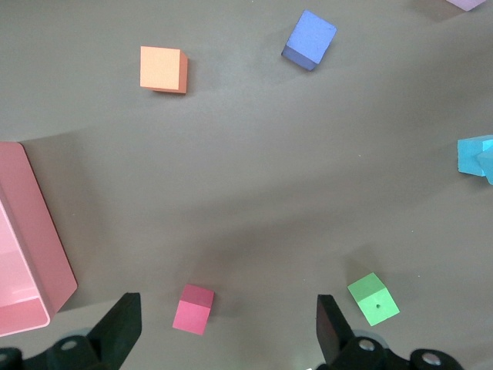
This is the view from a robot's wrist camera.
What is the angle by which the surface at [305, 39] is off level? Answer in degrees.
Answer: 1
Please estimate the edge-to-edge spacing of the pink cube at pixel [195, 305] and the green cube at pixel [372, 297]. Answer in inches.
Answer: 10.5
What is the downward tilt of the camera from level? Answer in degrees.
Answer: 79
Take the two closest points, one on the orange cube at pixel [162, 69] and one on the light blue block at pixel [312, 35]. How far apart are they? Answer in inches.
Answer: 6.1
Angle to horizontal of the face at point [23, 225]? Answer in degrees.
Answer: 85
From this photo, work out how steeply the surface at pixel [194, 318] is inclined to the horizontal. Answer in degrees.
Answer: 3
